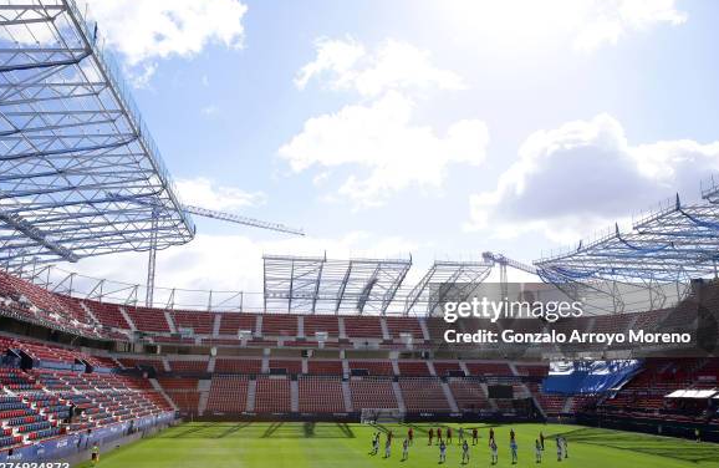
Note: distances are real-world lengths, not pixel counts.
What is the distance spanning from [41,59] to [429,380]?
50305 millimetres

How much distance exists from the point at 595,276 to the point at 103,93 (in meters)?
49.6

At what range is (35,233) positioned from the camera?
43.2 meters

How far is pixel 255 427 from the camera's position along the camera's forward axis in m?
48.4

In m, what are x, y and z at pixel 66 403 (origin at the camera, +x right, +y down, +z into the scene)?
(-17.73, 10.28, 35.44)

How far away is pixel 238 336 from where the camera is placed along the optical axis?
6583 centimetres

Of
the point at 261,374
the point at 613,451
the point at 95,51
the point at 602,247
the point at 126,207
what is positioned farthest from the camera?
the point at 261,374

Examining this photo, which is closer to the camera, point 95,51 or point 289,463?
point 95,51

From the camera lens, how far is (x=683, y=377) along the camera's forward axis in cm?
5120

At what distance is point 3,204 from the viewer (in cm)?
3662

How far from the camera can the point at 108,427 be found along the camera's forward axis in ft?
108

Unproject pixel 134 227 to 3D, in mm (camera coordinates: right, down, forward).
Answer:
(-17521, -530, 45761)

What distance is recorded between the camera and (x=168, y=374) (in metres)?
59.5

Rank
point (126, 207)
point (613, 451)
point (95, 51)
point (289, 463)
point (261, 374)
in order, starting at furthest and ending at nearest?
point (261, 374) > point (126, 207) > point (613, 451) > point (289, 463) > point (95, 51)

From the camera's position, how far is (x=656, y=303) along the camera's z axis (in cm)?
6179

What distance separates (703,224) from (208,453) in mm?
34208

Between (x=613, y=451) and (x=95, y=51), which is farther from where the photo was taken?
(x=613, y=451)

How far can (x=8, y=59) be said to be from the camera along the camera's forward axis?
2210 cm

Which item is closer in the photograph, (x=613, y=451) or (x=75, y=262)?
(x=613, y=451)

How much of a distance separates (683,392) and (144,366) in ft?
163

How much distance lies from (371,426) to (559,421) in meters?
18.5

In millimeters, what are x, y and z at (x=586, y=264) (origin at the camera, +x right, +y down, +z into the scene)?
(21385, 2875, 55125)

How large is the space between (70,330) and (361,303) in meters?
35.0
